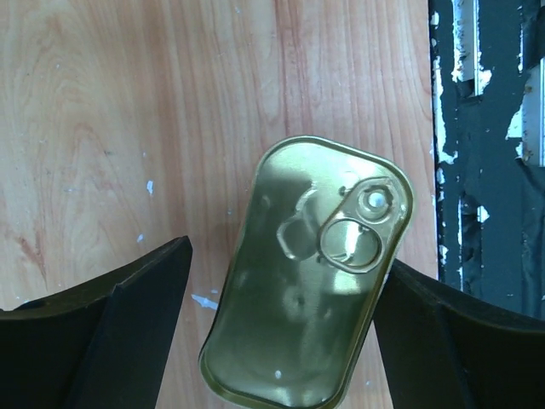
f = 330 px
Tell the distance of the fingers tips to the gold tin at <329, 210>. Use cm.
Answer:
4.6
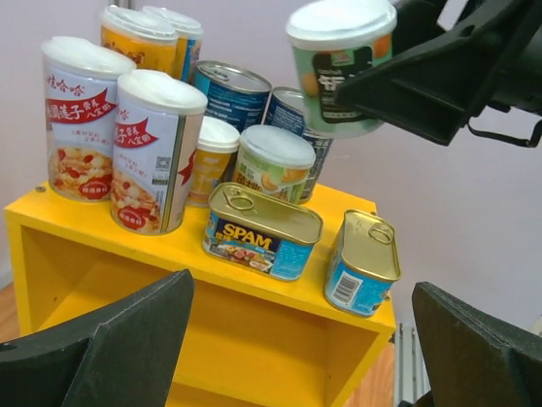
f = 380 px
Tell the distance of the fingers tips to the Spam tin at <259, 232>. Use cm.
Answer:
17.2
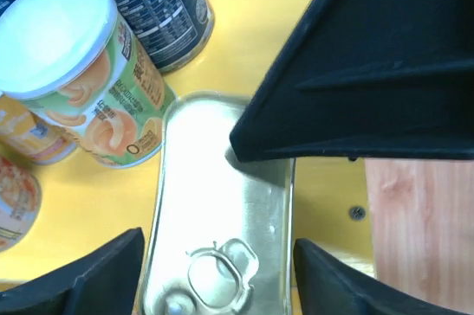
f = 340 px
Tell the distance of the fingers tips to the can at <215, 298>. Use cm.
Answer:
3.1
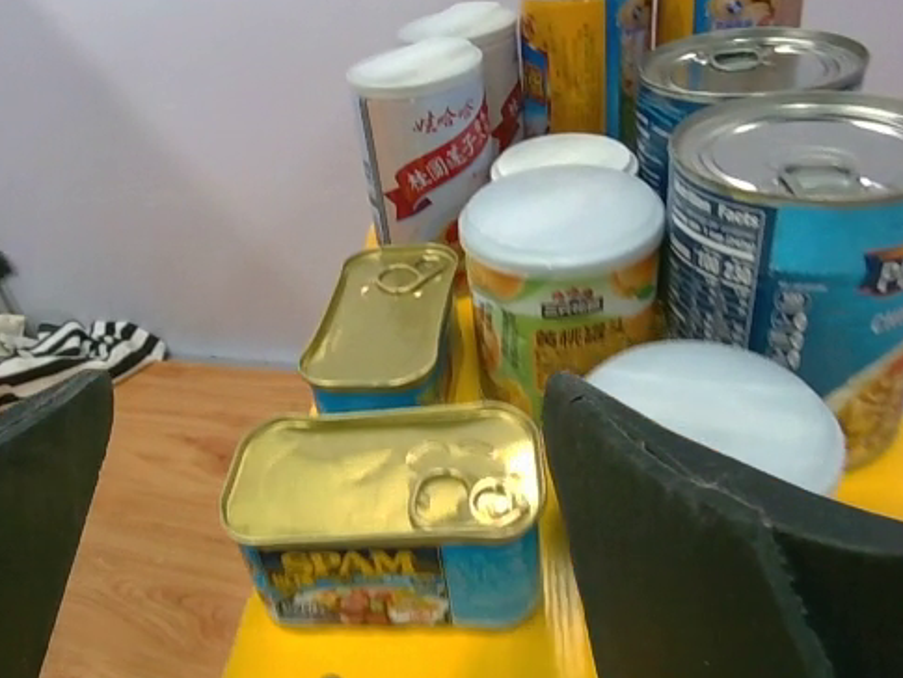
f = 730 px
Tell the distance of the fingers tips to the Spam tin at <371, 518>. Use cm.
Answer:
8.1
